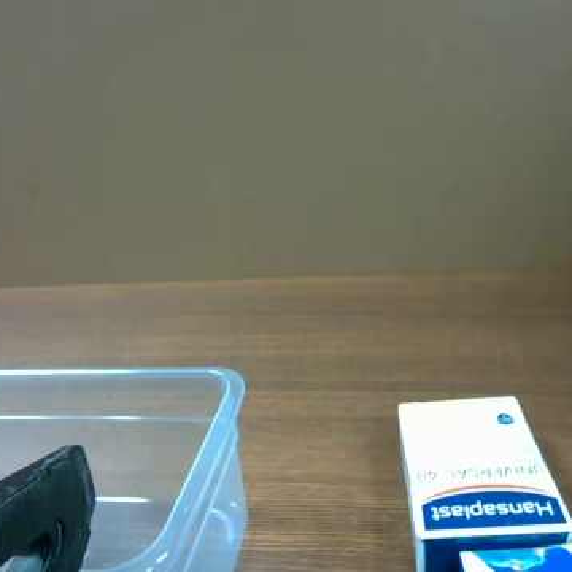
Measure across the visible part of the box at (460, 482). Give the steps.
Actual size ≈ 8.0 cm
Edges: (407, 489), (549, 472)
Apparent size = √((549 − 407)² + (489 − 472)²) = 143 px
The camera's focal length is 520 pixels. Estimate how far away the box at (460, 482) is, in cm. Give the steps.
Distance = focal length × actual size ÷ apparent size = 520 × 8.0 ÷ 143 = 29.1 cm
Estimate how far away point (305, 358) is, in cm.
47.9
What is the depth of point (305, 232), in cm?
61.9
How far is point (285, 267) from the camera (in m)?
0.642
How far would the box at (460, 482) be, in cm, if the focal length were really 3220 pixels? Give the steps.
Distance = focal length × actual size ÷ apparent size = 3220 × 8.0 ÷ 143 = 180.1 cm
